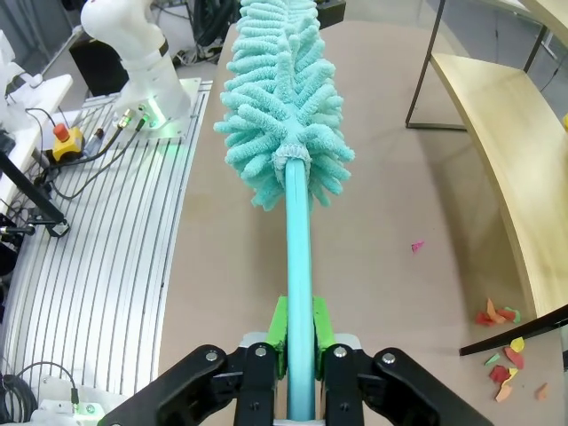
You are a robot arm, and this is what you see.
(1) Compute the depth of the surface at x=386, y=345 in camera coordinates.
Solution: 34.7 centimetres.
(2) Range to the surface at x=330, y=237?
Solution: 43.0 centimetres.
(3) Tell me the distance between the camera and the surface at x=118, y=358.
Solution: 54.3 centimetres.
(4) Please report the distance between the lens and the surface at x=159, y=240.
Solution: 64.4 centimetres.
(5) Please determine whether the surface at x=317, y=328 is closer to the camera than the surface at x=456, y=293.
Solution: Yes.
